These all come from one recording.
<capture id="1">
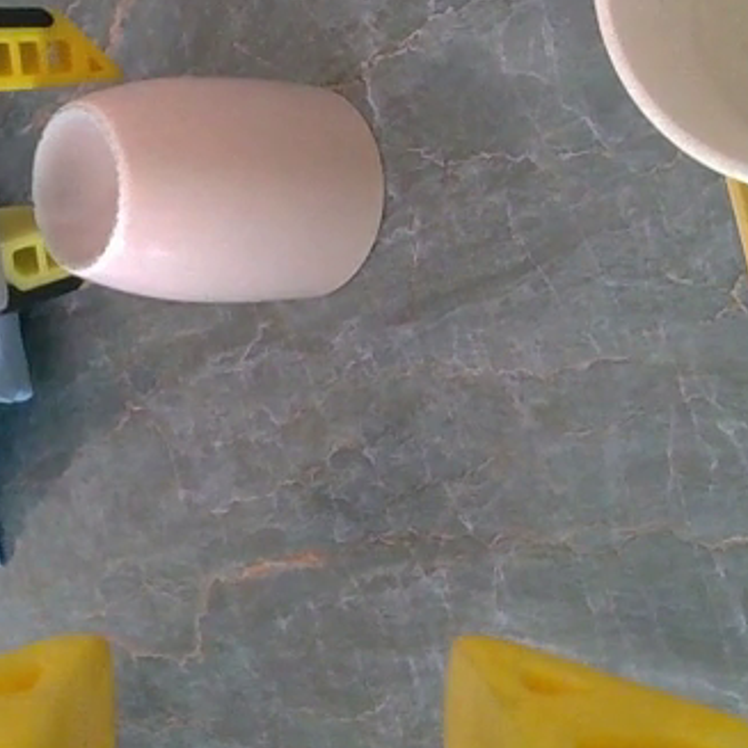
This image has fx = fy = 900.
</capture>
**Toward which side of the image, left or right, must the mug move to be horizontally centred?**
Right.

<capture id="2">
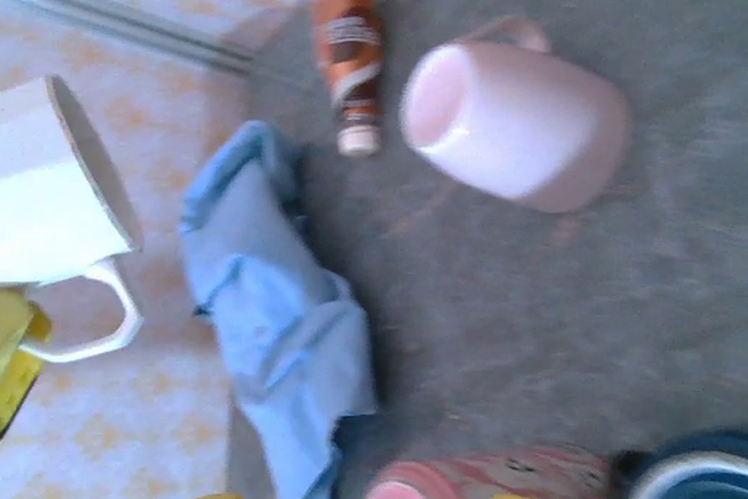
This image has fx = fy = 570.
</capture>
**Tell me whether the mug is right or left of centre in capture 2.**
Right.

